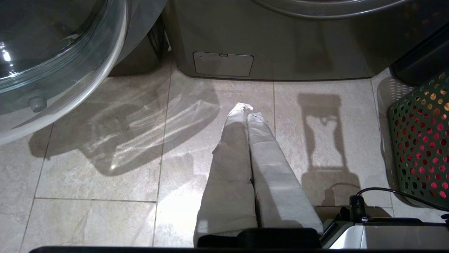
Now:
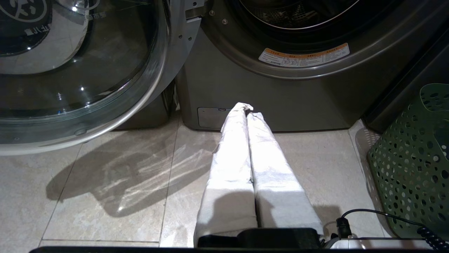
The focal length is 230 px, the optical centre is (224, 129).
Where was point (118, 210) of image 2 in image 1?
[111, 168]
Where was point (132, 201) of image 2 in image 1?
[125, 159]
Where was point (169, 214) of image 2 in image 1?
[166, 173]
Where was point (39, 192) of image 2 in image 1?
[22, 148]
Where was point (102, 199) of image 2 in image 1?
[92, 156]
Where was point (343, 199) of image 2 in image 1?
[353, 159]
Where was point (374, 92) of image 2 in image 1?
[420, 35]
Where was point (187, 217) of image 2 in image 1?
[185, 176]
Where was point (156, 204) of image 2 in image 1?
[151, 163]
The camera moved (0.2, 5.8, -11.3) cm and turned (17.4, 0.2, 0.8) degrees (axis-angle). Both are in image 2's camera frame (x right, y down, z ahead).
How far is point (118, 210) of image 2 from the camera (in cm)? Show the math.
Same point in image 1: (111, 168)
Lens distortion: small
Without the rotation = (111, 168) rotated by (-17.4, -0.2, -0.8) degrees = (99, 248)
Disparity in y = 248 - 210 = 38 px
Pixels from centre = 248 - 129 = 119 px
Depth = (focal length · move down - pixels from centre · move ahead) / disparity = (230 · 5.8 - 119 · (-11.3)) / 38 = (1334 - (-1344.7)) / 38 = 2678.7 / 38 = 70.5 cm
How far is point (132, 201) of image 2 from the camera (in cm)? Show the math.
Same point in image 1: (125, 159)
Lens distortion: small
Without the rotation = (125, 159) rotated by (-17.4, -0.2, -0.8) degrees = (116, 237)
Disparity in y = 237 - 201 = 36 px
Pixels from centre = 237 - 129 = 108 px
Depth = (focal length · move down - pixels from centre · move ahead) / disparity = (230 · 5.8 - 108 · (-11.3)) / 36 = (1334 - (-1220.4)) / 36 = 2554.4 / 36 = 71.0 cm
